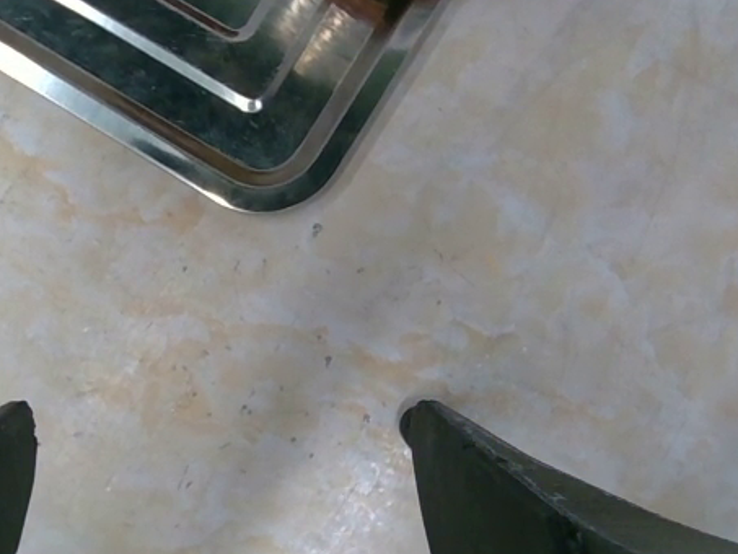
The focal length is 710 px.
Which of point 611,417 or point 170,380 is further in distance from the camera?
point 611,417

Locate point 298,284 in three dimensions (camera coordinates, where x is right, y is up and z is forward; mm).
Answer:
(-31, -3, 306)

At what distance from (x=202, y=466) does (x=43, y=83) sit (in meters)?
0.18

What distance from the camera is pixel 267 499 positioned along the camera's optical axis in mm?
299

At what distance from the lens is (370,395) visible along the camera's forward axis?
1.007 ft

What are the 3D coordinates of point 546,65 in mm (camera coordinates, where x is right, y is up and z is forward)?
(73, 90, 324)

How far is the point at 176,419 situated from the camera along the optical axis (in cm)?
29.6

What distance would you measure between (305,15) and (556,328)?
0.567 ft

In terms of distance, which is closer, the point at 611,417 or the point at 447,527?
the point at 447,527

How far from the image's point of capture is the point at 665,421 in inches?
12.63

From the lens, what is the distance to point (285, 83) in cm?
31.0

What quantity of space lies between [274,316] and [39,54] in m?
0.16

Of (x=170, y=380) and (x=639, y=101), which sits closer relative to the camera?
(x=170, y=380)

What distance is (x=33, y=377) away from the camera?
290 millimetres

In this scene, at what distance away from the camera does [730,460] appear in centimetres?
32.3

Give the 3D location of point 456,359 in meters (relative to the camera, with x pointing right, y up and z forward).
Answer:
(0.036, -0.036, 0.312)

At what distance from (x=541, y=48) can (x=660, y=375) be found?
0.487ft

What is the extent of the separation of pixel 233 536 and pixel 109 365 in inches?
3.64

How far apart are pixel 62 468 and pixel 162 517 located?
0.161 feet

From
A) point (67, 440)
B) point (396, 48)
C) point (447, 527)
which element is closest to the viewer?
point (447, 527)

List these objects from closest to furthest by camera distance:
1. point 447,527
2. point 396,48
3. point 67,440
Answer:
point 447,527
point 67,440
point 396,48

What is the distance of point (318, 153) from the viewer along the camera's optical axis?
1.005 feet

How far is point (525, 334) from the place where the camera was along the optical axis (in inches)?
12.45
